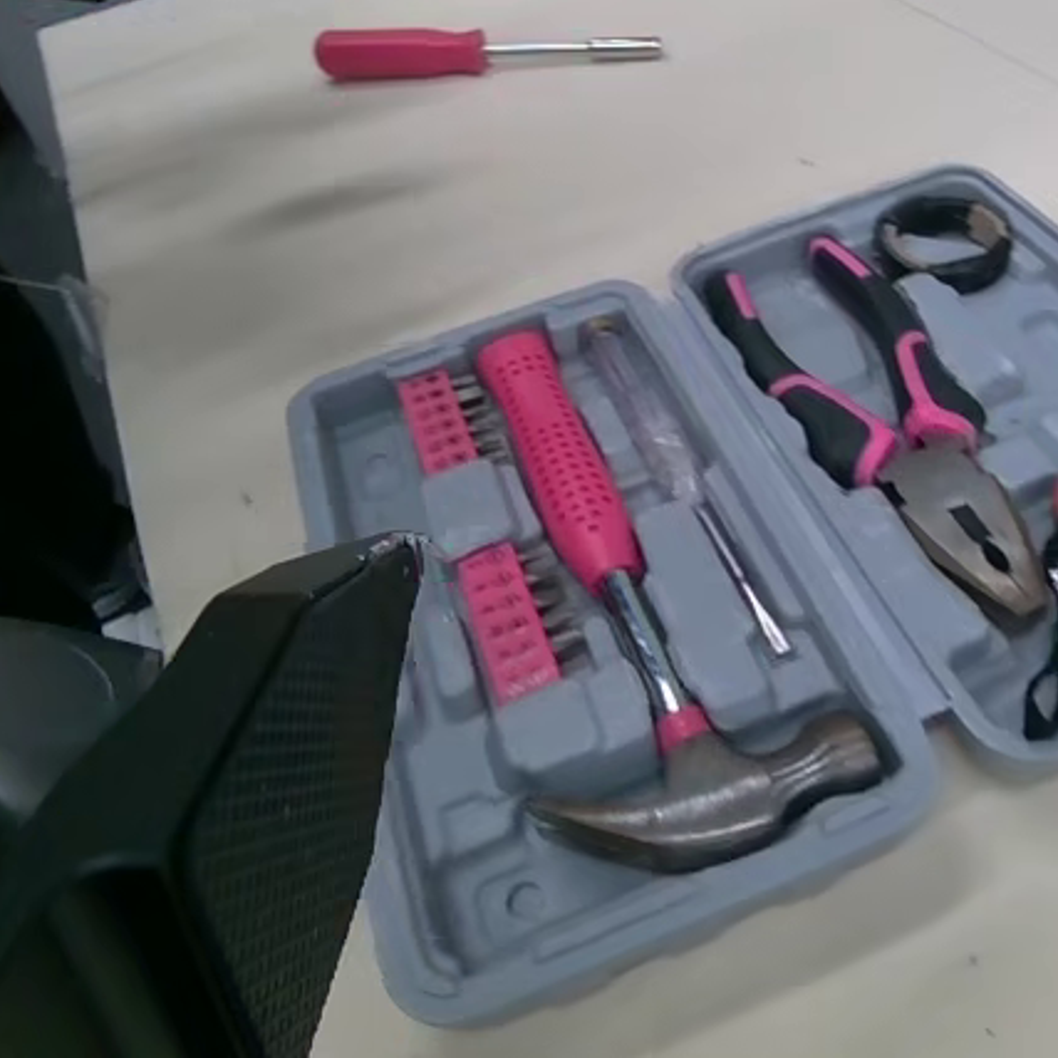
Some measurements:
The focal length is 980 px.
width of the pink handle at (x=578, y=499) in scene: 0.8 inches
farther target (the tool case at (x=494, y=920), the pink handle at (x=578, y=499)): the pink handle
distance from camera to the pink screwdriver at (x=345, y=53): 19.1 inches
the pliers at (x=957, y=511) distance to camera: 9.9 inches
